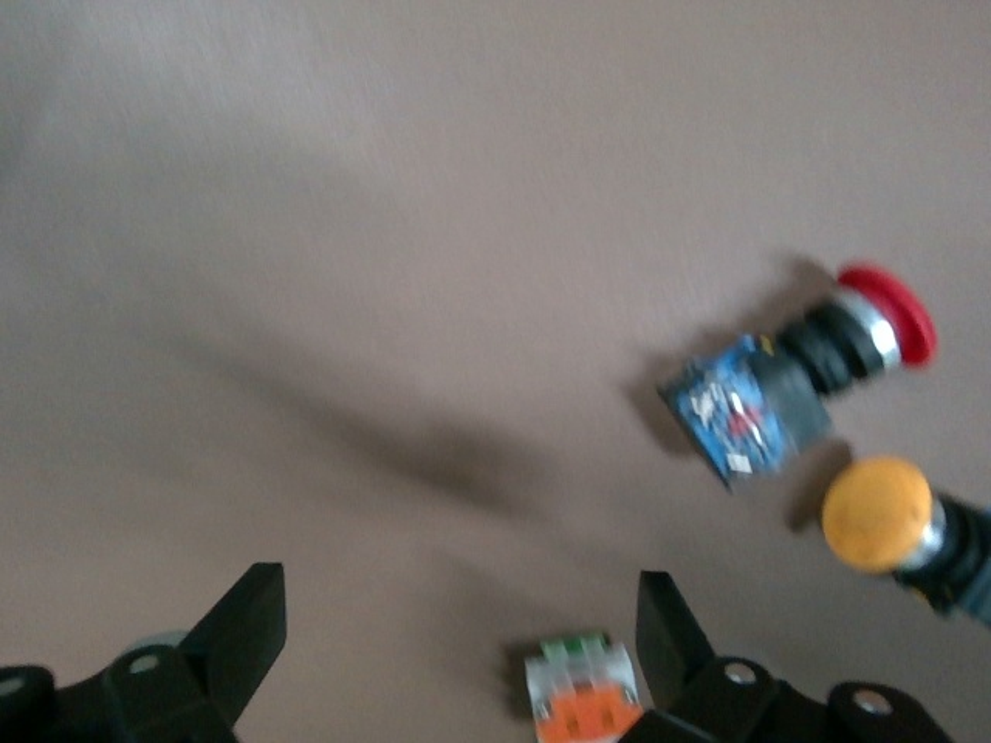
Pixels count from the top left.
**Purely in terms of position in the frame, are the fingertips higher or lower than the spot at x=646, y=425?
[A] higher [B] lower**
B

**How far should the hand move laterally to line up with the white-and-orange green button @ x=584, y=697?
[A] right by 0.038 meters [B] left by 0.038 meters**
A

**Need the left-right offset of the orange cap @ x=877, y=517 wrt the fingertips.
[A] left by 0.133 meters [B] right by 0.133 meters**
B

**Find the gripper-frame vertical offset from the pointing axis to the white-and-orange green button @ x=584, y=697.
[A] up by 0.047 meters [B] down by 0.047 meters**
B

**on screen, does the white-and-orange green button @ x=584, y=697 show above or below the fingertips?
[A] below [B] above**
A

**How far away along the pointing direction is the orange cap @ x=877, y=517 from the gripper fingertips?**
0.032 meters

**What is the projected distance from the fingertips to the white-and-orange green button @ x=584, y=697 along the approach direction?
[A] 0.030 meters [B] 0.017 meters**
A

